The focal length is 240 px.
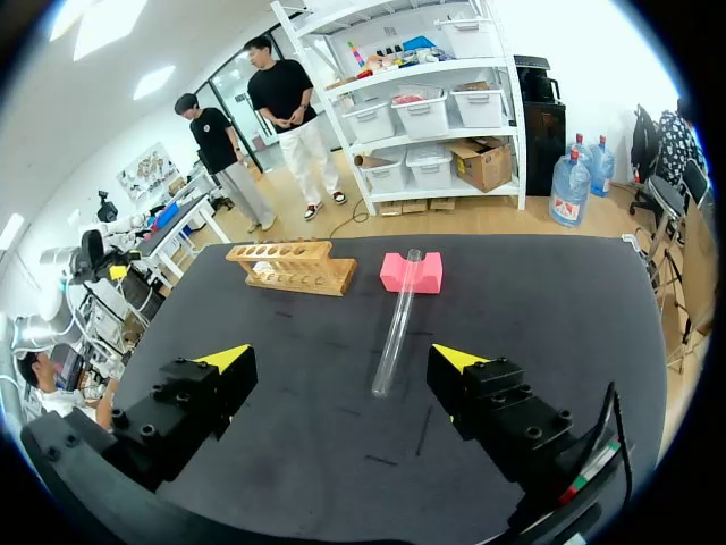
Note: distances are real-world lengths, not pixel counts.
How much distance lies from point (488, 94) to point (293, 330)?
4.489ft

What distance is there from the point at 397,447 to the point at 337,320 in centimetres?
19.9

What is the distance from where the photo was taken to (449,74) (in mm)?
1170

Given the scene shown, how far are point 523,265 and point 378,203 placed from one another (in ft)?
5.44

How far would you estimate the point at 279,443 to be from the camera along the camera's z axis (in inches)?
9.23

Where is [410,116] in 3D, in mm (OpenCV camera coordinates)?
(326, -798, 1080)

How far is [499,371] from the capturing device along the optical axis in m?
0.07

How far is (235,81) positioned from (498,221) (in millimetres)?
4824

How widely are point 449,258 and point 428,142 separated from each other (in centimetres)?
150.1

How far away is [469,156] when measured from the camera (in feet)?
3.76

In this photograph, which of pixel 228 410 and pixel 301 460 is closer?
pixel 228 410

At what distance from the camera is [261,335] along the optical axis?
1.233 ft

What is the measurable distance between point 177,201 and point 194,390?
4.40 m

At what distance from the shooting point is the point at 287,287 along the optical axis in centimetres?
42.3

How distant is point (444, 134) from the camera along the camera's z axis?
1118mm

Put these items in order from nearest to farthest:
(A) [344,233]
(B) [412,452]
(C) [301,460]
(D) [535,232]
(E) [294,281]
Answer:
(B) [412,452] < (C) [301,460] < (E) [294,281] < (D) [535,232] < (A) [344,233]

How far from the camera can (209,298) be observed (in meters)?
0.52

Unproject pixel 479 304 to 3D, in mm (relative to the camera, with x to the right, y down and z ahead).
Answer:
(168, 52, 276)

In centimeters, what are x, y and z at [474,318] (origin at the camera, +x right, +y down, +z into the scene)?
(15.7, 6.7, 26.7)

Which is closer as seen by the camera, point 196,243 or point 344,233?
point 344,233

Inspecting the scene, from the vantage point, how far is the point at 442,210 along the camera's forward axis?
1.59 meters

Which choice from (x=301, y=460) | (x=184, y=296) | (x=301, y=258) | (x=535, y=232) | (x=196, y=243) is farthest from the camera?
(x=196, y=243)

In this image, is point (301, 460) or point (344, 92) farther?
point (344, 92)
